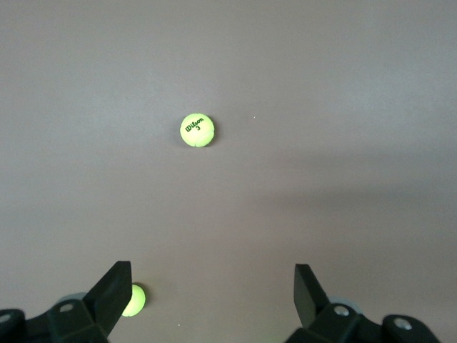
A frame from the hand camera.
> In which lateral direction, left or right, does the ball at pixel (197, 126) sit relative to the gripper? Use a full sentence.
Compared with the jaws, the ball at pixel (197, 126) is off to the left.
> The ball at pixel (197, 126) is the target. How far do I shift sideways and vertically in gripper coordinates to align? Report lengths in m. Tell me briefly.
You'd move 0.056 m to the left and 0.122 m up.
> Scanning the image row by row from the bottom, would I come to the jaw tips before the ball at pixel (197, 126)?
Yes.
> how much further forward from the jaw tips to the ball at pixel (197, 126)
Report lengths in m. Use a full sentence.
Depth-wise, along the approach, the ball at pixel (197, 126) lies in front of the fingers by 0.392 m.
